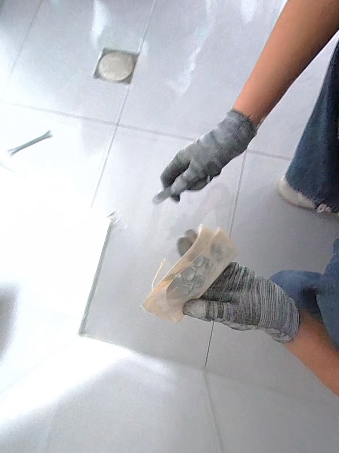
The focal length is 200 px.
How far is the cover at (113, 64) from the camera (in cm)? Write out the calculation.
Endpoints: (97, 61), (134, 71)
Physical size ≈ 12.5 cm
Size in pixels = √((134 − 97)² + (71 − 61)²) = 38 px
Depth = focal length × physical size ÷ size in pixels = 200 × 12.5 ÷ 38 = 65.8 cm
